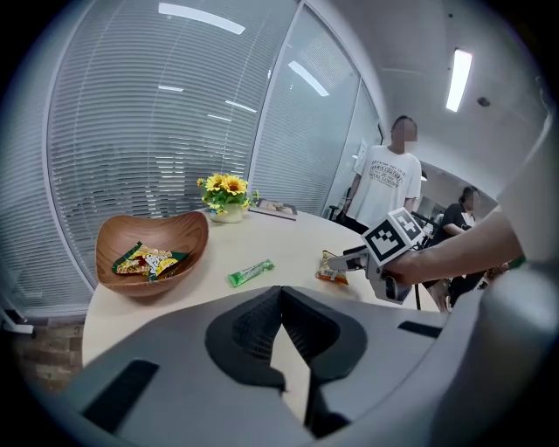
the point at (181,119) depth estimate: 41 cm
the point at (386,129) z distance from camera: 212 cm
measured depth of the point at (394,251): 16 cm
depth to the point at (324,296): 8 cm
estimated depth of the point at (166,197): 53 cm
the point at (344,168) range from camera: 145 cm
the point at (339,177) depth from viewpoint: 148 cm
